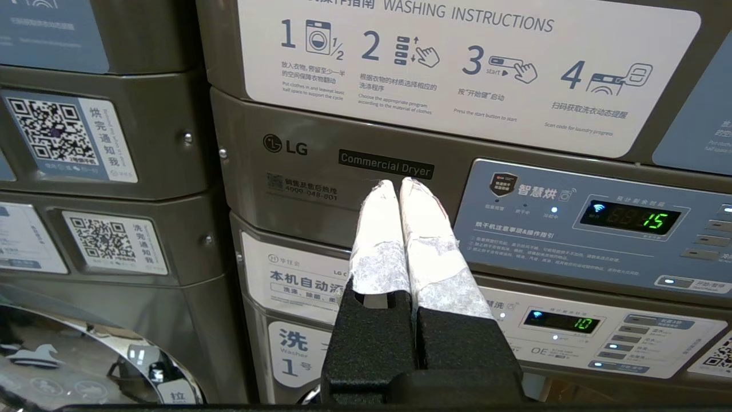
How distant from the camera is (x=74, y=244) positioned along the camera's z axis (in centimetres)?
43.0

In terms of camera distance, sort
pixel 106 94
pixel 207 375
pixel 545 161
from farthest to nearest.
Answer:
pixel 207 375, pixel 106 94, pixel 545 161

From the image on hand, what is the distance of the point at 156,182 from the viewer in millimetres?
378

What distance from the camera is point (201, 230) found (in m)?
0.434

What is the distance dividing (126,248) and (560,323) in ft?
1.593

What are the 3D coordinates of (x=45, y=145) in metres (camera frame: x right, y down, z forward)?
(-0.308, -0.059, 0.352)

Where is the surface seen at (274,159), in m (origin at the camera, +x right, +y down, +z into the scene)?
(-0.080, -0.040, 0.317)

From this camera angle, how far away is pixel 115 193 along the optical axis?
38.3 cm

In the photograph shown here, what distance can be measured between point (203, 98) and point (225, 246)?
0.628 feet

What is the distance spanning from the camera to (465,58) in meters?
0.243

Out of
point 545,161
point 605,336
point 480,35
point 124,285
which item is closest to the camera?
point 480,35

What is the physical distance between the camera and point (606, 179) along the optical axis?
278 millimetres

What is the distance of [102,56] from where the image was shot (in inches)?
11.89

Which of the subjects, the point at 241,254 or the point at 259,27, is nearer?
the point at 259,27

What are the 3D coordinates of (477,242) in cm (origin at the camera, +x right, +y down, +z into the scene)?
(9.7, 3.2, 33.1)

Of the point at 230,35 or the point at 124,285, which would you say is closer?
the point at 230,35

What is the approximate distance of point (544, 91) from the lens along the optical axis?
0.248 m

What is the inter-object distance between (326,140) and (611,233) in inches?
9.66

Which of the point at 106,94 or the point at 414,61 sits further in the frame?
the point at 106,94

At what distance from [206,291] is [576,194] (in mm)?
445

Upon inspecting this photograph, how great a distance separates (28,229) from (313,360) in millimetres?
362

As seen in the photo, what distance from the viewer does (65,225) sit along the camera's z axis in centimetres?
41.1

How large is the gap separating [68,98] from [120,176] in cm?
8.2
